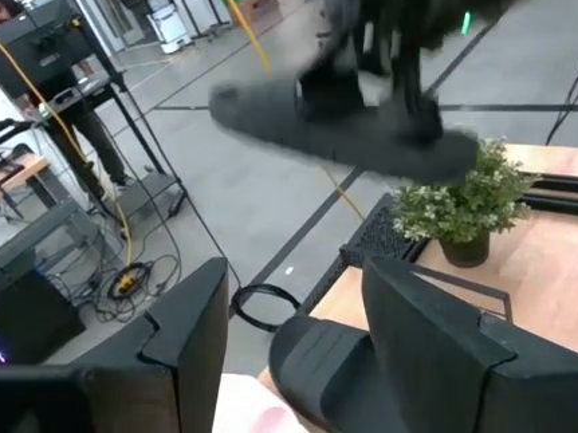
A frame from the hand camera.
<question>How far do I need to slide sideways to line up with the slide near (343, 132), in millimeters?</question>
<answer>56 mm right</answer>
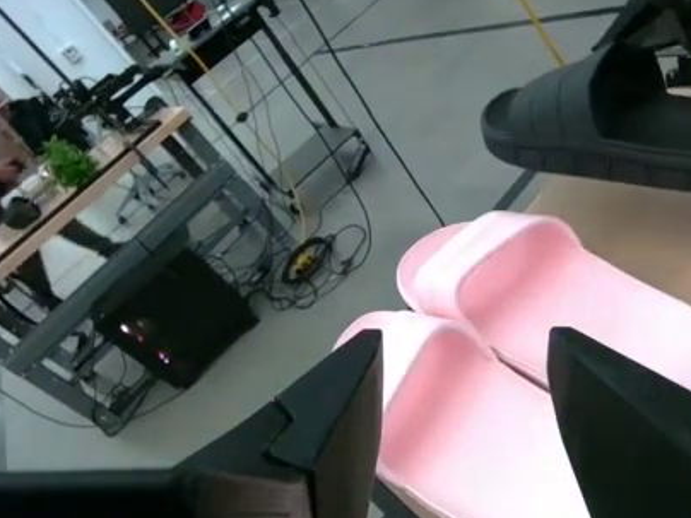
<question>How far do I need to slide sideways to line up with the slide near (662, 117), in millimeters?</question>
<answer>144 mm right</answer>
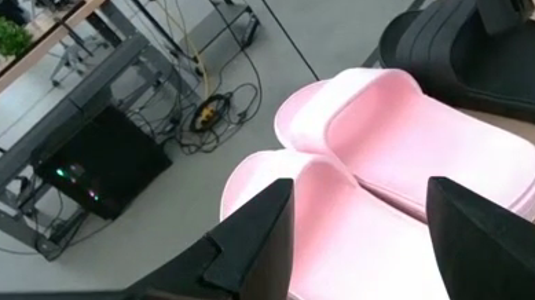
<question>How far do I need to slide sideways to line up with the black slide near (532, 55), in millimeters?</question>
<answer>151 mm right</answer>
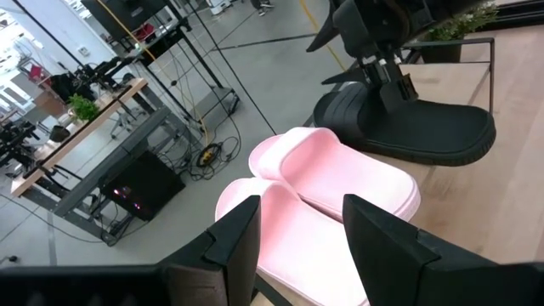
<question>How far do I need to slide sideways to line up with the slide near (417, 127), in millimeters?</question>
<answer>155 mm right</answer>
